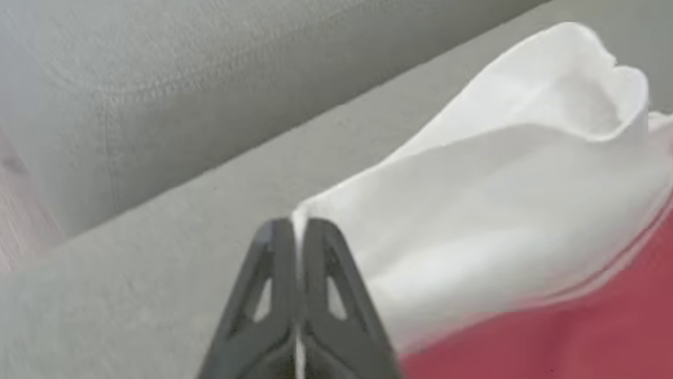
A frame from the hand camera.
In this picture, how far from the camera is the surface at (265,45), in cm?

52.5 cm from the camera.

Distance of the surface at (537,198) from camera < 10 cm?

No.

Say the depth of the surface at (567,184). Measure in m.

I'd estimate 0.150 m.

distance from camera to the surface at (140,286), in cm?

The depth is 29.5 cm.

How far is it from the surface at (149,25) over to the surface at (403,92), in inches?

Around 9.0 in.

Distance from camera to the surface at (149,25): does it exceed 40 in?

No.

